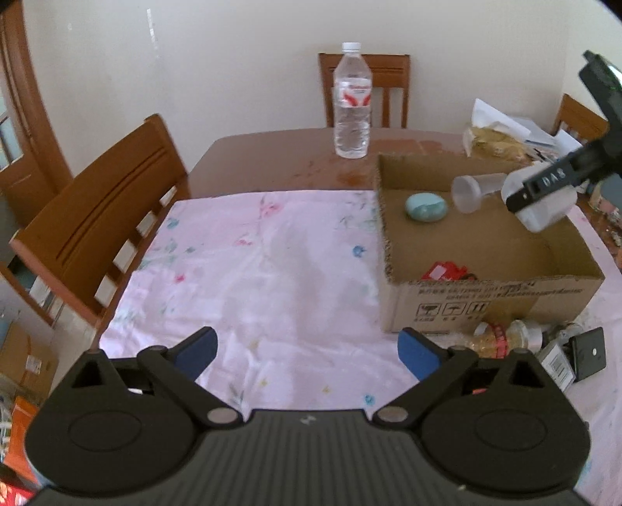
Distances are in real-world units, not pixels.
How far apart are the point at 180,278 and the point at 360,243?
0.733ft

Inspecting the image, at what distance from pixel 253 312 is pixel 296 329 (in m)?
0.049

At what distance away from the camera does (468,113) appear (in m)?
1.108

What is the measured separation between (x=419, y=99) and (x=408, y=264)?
3.807 ft

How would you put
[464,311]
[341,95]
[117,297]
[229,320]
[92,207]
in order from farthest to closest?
[341,95]
[92,207]
[117,297]
[229,320]
[464,311]

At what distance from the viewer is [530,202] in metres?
0.189

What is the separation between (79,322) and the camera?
120.2 cm

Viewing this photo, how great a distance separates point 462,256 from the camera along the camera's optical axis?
11.94 inches

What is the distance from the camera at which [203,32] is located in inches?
35.49

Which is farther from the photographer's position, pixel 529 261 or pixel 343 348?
pixel 529 261

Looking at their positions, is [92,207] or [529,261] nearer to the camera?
[529,261]

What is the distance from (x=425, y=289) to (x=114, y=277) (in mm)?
448

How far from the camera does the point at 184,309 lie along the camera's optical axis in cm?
29.7

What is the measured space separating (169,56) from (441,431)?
1.492 meters

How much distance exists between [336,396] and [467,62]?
141.5 cm

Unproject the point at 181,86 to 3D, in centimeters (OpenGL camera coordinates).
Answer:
(-59.2, 81.9, -107.9)

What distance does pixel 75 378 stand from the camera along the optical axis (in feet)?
0.203

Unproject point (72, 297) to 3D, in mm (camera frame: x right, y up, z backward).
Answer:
(-331, -50, -305)

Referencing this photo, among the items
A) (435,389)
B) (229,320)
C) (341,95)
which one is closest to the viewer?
(435,389)

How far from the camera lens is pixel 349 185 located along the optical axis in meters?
0.450

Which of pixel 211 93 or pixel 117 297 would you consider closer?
pixel 117 297

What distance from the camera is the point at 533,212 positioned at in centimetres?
20.4

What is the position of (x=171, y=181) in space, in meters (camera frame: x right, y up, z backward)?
(-0.278, 0.162, -0.527)
